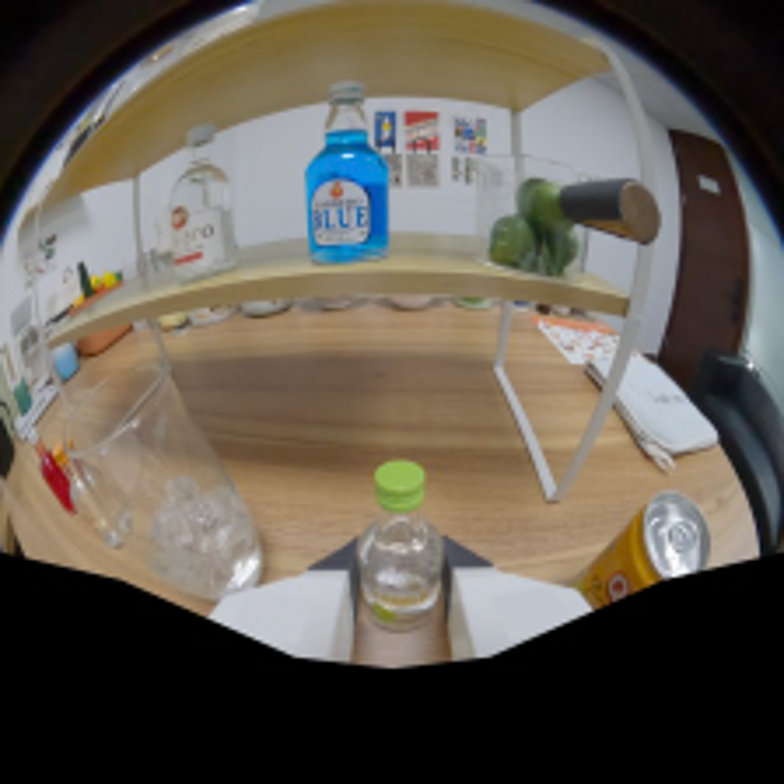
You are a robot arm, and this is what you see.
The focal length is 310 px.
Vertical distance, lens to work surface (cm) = 18
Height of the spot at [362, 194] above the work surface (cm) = 19
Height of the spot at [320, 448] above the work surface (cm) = 0
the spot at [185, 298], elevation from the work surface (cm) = 15
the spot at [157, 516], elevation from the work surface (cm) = 10
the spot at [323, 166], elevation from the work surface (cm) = 21
